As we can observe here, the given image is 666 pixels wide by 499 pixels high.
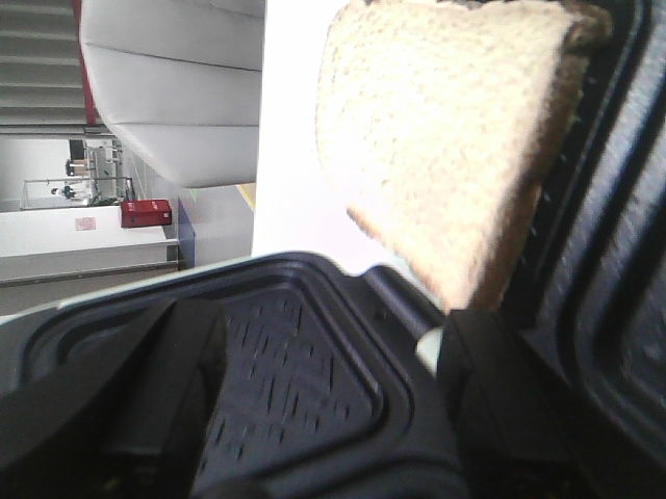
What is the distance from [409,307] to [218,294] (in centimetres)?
8.7

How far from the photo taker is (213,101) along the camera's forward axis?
109.3 cm

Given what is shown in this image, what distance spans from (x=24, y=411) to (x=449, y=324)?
0.253 feet

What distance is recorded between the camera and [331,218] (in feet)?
1.43

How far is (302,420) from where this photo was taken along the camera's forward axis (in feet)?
0.58

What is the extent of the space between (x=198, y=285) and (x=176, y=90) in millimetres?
929

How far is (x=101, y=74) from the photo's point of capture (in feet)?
3.42

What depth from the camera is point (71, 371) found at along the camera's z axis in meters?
0.08

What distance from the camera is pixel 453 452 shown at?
162 millimetres

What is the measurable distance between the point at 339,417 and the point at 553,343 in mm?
74

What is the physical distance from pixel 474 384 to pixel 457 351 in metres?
0.01

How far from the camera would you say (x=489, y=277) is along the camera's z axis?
0.17 metres

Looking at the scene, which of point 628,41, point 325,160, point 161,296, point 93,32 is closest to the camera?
point 628,41

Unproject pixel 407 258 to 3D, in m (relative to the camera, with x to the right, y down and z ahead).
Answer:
(0.029, 0.013, 0.202)

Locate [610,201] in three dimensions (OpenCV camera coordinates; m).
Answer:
(0.076, -0.007, 0.141)

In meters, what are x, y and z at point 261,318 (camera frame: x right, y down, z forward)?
(-0.031, 0.040, 0.222)

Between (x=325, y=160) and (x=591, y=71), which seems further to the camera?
(x=325, y=160)

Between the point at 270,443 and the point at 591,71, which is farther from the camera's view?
the point at 270,443

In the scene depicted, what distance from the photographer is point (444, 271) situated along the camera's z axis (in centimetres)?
18.1

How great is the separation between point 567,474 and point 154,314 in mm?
77

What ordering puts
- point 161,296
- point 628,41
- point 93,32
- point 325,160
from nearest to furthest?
1. point 628,41
2. point 161,296
3. point 325,160
4. point 93,32

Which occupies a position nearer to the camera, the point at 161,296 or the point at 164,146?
the point at 161,296

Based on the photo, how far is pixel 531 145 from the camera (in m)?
0.15
